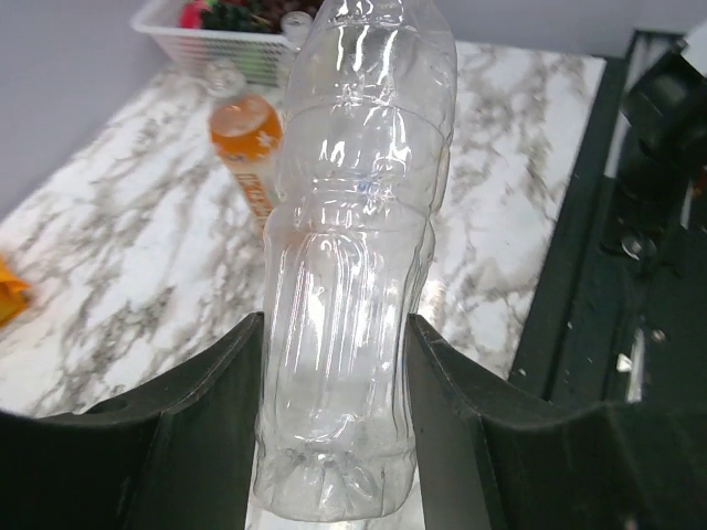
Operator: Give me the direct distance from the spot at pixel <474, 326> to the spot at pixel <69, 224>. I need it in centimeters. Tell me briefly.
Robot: Around 55.0 cm.
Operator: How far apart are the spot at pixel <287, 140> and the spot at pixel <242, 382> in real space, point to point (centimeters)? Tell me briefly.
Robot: Roughly 8.5 cm in a straight line.
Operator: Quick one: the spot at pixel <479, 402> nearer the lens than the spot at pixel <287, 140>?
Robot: yes
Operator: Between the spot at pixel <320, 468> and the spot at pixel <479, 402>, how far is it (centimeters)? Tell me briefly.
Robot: Best guess: 6.9 cm.
